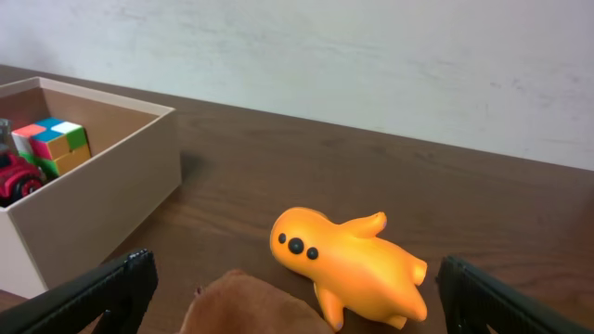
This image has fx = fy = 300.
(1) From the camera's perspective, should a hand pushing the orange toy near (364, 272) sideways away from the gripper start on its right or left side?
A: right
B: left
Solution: B
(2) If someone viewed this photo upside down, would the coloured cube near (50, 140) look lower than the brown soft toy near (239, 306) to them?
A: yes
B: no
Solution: A
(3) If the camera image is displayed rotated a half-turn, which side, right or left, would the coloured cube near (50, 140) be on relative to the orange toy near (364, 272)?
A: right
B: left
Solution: A
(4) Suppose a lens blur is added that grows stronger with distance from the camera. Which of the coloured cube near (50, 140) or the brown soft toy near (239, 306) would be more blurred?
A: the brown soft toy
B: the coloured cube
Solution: B
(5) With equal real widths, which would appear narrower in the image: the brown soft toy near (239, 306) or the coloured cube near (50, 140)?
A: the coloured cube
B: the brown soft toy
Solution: A
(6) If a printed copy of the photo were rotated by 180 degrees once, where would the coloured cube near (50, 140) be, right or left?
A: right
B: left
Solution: A
